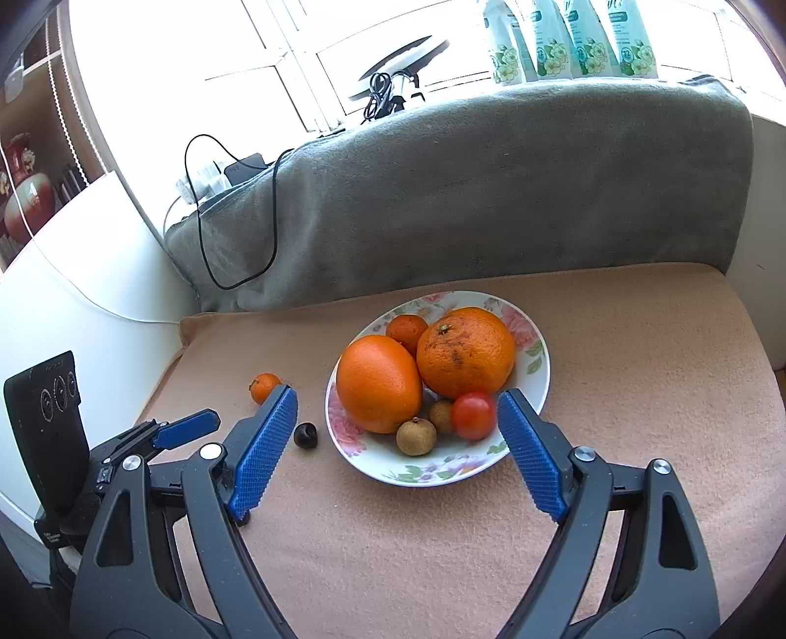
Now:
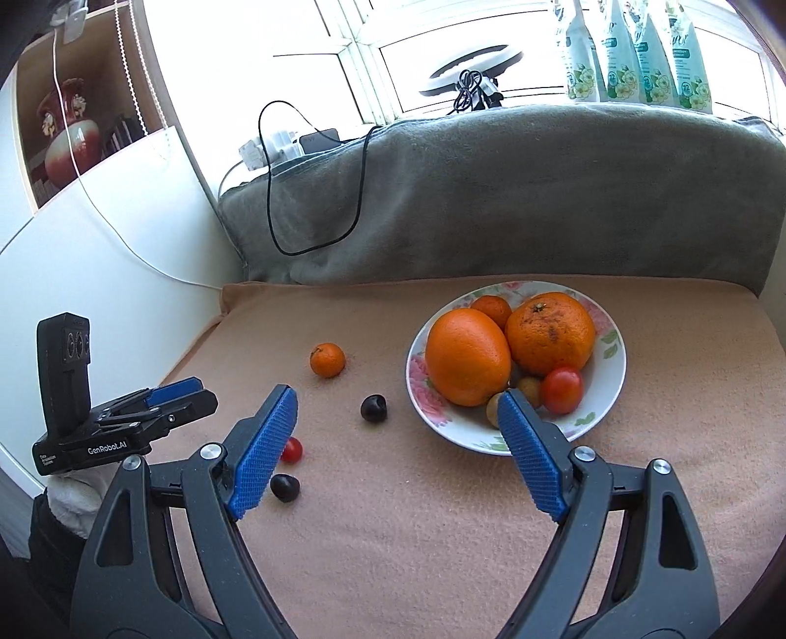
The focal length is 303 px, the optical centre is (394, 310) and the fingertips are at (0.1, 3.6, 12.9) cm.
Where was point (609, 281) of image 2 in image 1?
[544, 279]
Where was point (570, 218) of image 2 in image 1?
[488, 220]
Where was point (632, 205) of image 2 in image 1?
[559, 195]
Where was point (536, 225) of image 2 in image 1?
[451, 233]
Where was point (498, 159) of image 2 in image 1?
[397, 170]
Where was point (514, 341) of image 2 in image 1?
[421, 366]
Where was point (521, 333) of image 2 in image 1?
[426, 358]
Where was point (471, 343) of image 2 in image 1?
[370, 376]
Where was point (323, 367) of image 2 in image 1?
[262, 397]
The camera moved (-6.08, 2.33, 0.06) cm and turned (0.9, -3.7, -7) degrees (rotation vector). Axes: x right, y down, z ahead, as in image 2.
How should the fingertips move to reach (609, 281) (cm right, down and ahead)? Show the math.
In image 1: (544, 279)
Lens distortion: too large to triangulate
Estimated depth ≈ 26.1 cm
Right of the camera ≈ 22.7 cm
Down from the camera ≈ -3.0 cm
Offset = (right, down, depth) − fingertips = (22.7, -3.0, 26.1) − (0.1, 3.6, 12.9) = (22.6, -6.6, 13.2) cm
Between the fingers? no
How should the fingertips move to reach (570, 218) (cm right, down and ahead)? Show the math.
In image 1: (488, 220)
Lens distortion: too large to triangulate
Estimated depth ≈ 24.4 cm
Right of the camera ≈ 16.7 cm
Down from the camera ≈ -8.7 cm
Offset = (right, down, depth) − fingertips = (16.7, -8.7, 24.4) − (0.1, 3.6, 12.9) = (16.6, -12.3, 11.5) cm
Between the fingers? no
